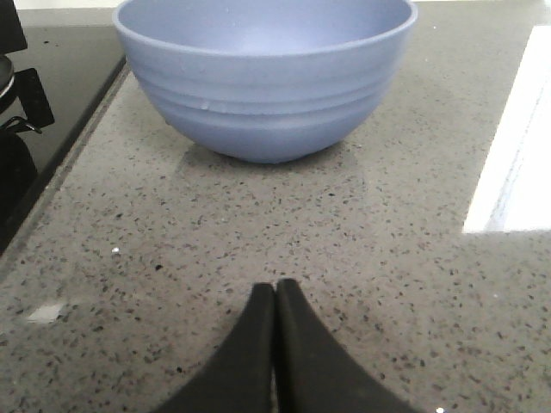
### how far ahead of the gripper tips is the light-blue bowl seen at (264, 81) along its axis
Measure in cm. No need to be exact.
approx. 8 centimetres

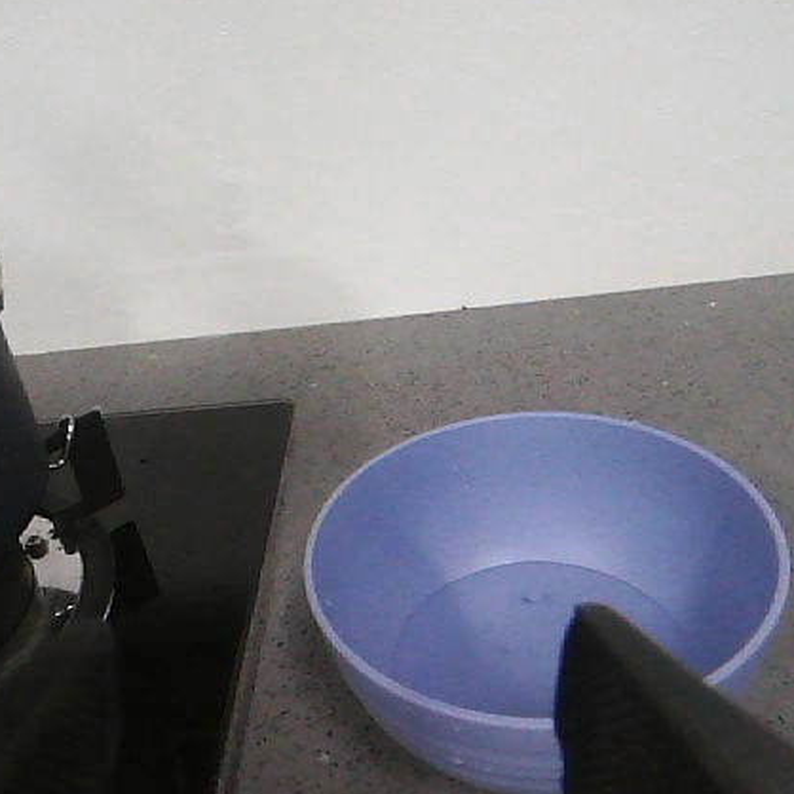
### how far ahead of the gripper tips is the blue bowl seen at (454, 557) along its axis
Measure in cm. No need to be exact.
approx. 23 centimetres

